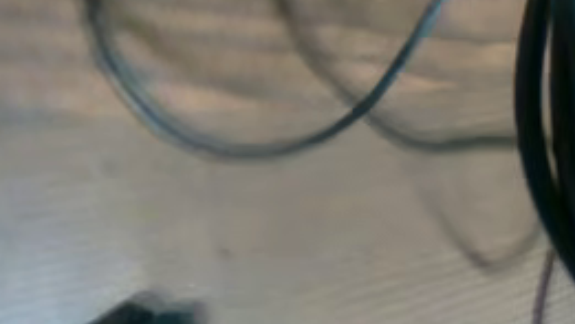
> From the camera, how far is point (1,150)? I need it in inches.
Roughly 10.2 in from the viewpoint.
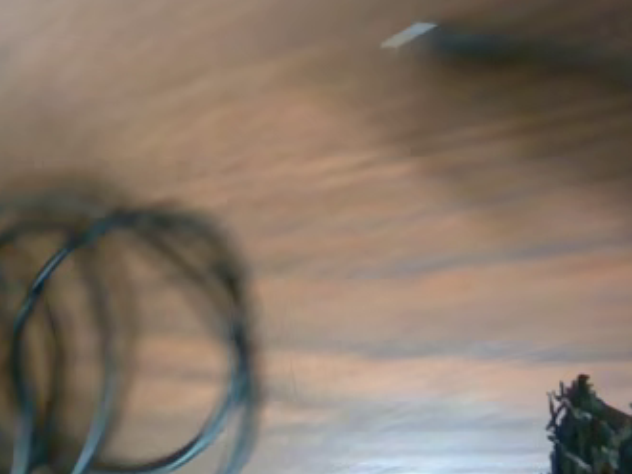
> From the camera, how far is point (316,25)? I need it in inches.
Roughly 8.6 in from the viewpoint.
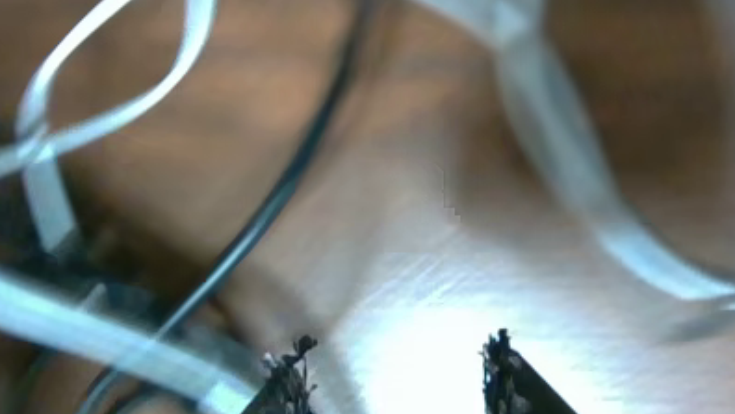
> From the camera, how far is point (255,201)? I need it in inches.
Roughly 6.3 in from the viewpoint.
